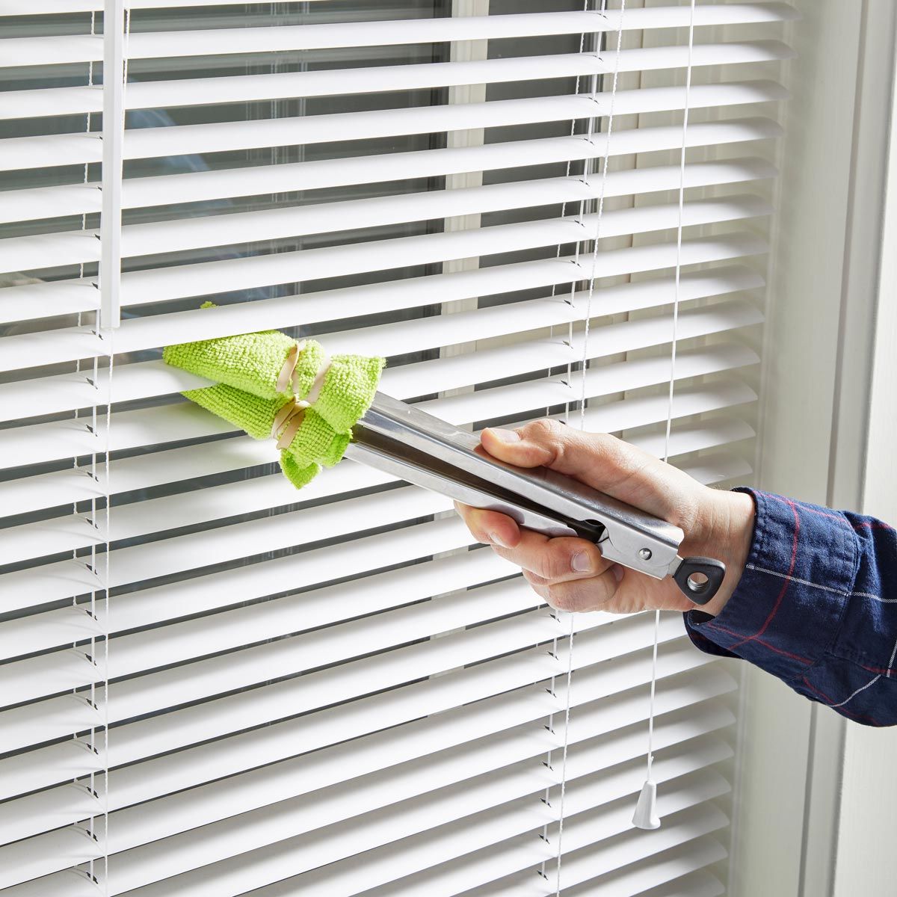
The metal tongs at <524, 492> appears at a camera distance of 71.1 centimeters.
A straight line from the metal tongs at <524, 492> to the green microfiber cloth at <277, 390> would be 11.3 centimeters long.
